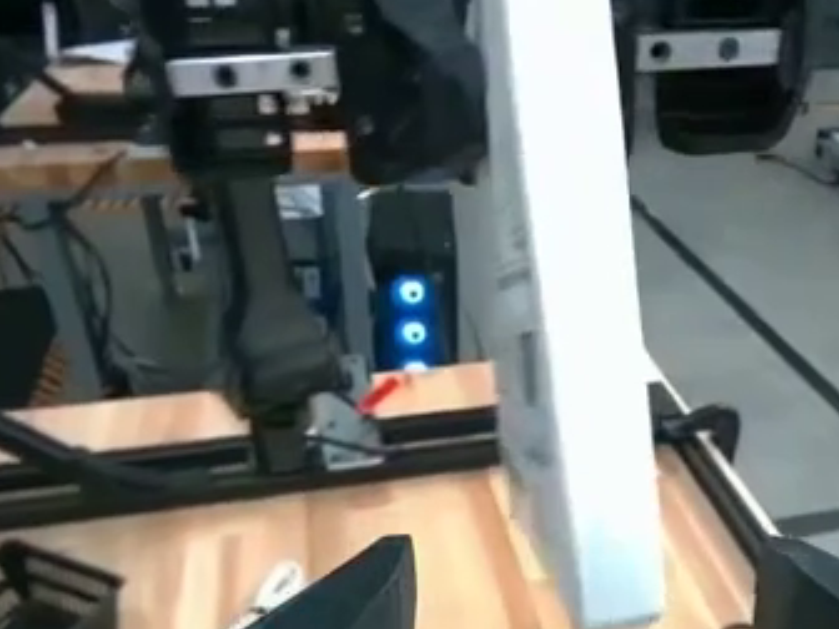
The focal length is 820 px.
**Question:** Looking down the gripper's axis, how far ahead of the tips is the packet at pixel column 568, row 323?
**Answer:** approximately 2.7cm

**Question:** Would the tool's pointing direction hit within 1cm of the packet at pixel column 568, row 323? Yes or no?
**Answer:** no

